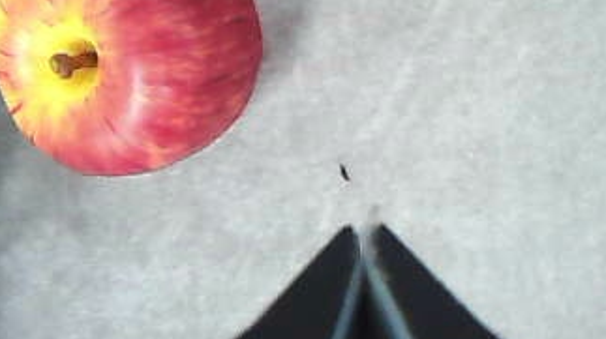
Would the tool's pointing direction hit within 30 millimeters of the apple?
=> no
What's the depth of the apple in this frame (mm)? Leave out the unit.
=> 223
